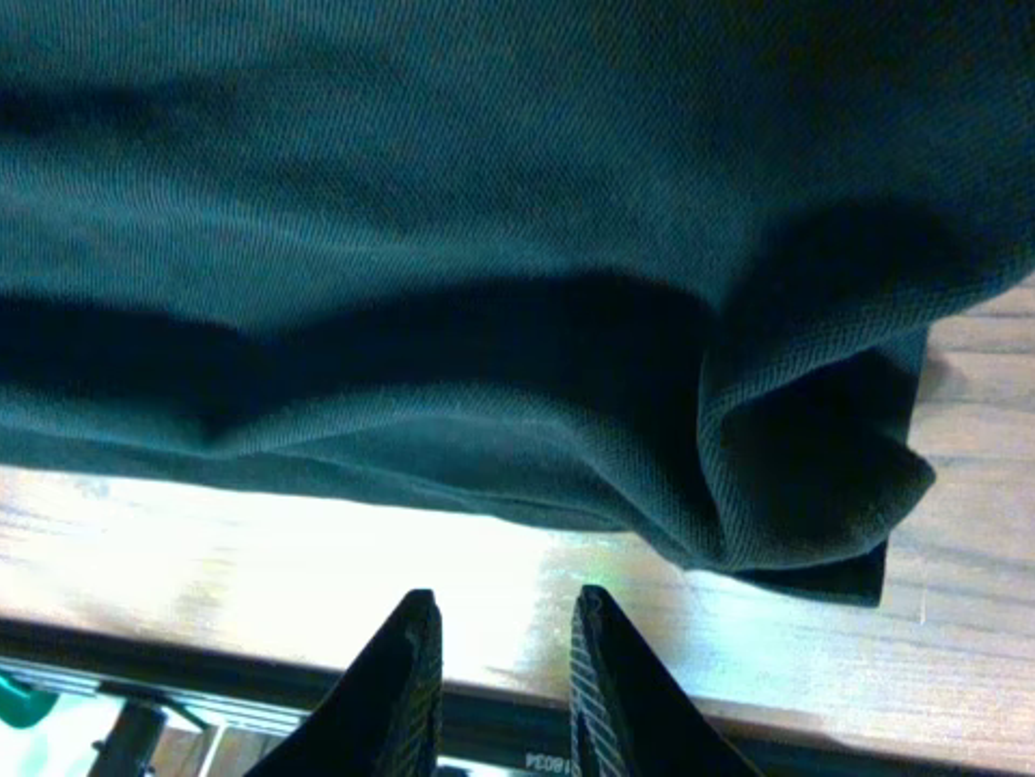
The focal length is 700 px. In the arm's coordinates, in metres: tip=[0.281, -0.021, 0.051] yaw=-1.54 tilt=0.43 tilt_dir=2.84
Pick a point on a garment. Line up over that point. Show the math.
Garment: pixel (516, 260)
Going straight down, the gripper lands at: (543, 409)
Gap right in the image ~ -0.009 m
Gap up in the image ~ 0.016 m
Image right, in the arm's axes = (cos(yaw), sin(yaw)) = (cos(-1.54), sin(-1.54)) = (0.031, -1.000)
Image up, in the arm's axes = (-sin(yaw), cos(yaw)) = (1.000, 0.031)
Move = gap right * image right + gap up * image up = -0.009 * (0.031, -1.000) + 0.016 * (1.000, 0.031) = (0.016, 0.009) m
New position = tip + move = (0.281, -0.021) + (0.016, 0.009) = (0.297, -0.012) m
Distance to move = sqrt(0.016**2 + 0.009**2) = 0.018 m
Lined up before moving (within 0.02 m)? 0.018 < 0.02, so yes
